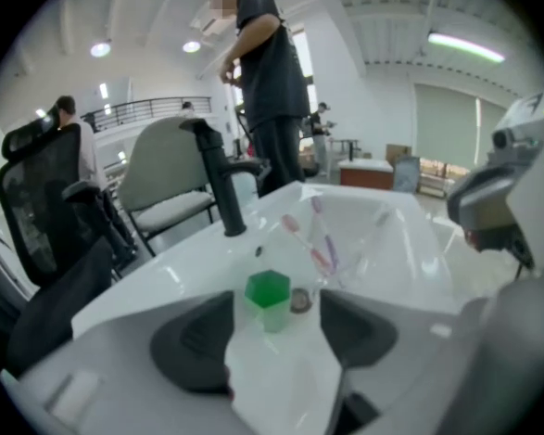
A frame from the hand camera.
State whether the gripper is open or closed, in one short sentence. The gripper is open.
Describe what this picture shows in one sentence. A gripper reaches toward a green object in a white sink with a black faucet and toothbrushes, while people stand among chairs in a bright room behind it.
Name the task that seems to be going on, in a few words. Handling a green cup at a sink
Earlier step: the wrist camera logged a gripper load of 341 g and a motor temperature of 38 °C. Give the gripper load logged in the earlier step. 341 g
Is the surface at 277,207 nearer to the camera than the faucet at 214,180, or the other way round? The faucet at 214,180.
